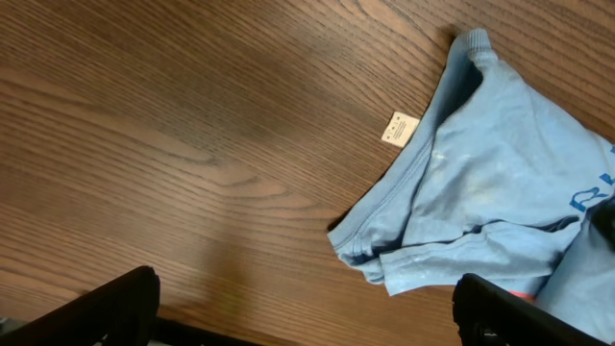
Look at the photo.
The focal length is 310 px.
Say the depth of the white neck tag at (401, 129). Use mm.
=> It's roughly 258 millimeters from the lens.
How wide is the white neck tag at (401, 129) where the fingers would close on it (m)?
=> Around 0.022 meters across.
